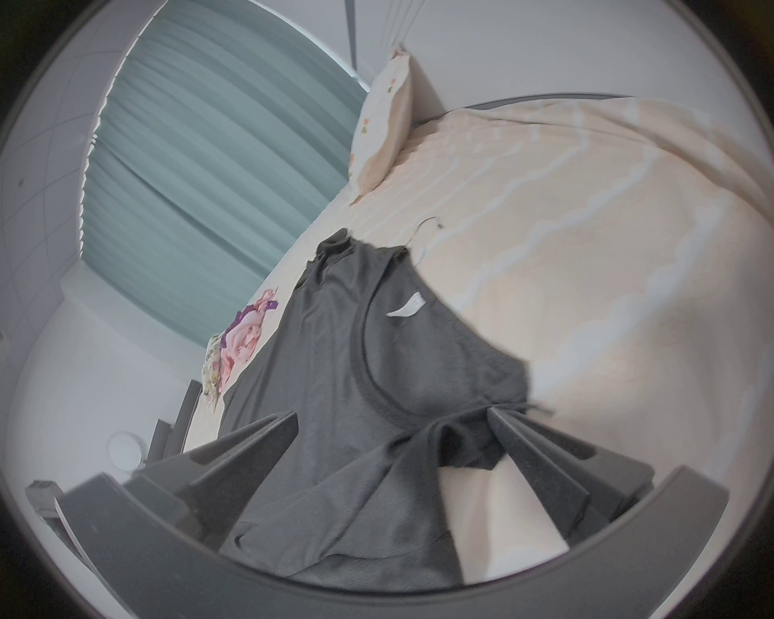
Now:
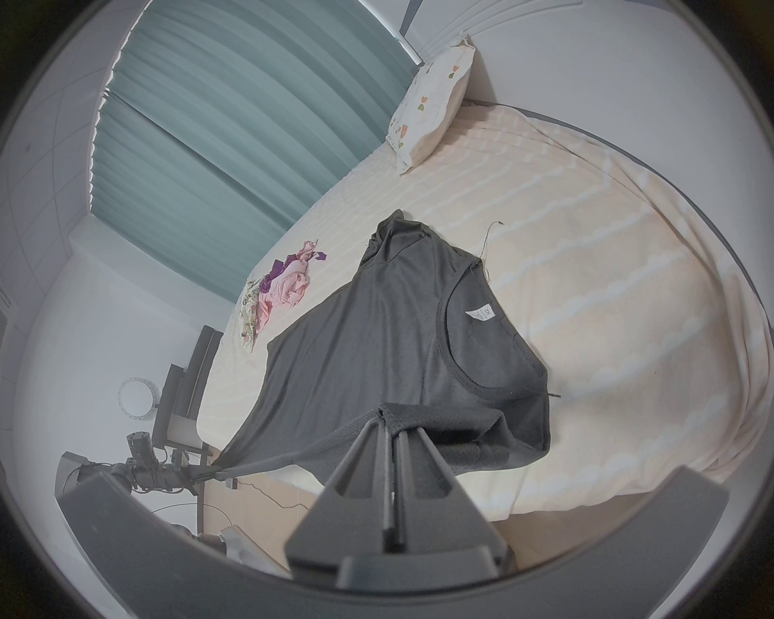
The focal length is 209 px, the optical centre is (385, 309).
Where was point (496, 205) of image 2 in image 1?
[440, 207]
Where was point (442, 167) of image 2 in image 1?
[389, 187]
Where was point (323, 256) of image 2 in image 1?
[275, 305]
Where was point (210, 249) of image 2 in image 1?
[193, 301]
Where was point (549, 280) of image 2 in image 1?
[527, 296]
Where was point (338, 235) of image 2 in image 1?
[291, 279]
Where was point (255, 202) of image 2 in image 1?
[233, 253]
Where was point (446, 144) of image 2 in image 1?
[397, 165]
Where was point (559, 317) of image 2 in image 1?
[559, 373]
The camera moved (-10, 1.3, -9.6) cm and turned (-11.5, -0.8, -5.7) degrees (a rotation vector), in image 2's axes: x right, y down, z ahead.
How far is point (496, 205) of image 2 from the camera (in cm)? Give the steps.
In image 1: (440, 207)
Lens distortion: too large to triangulate
Estimated depth: about 30.0 cm
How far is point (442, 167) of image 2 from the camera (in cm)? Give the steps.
In image 1: (389, 187)
Lens distortion: too large to triangulate
Estimated depth: about 45.8 cm
